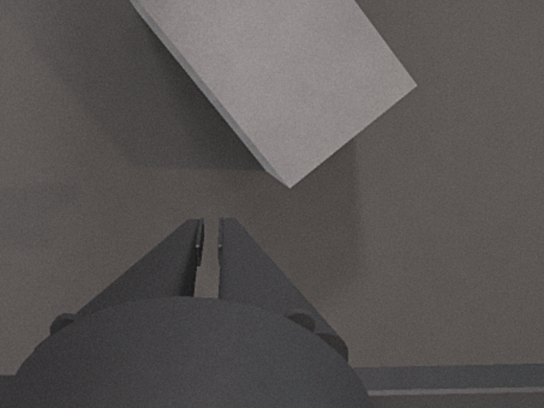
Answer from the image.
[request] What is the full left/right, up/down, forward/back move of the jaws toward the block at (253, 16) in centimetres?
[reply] 1.4 cm to the right / 6.6 cm up / 2.5 cm forward
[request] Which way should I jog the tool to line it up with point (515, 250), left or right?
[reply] right
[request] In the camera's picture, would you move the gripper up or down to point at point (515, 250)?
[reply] down
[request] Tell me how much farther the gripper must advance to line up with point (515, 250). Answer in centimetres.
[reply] about 7.8 cm
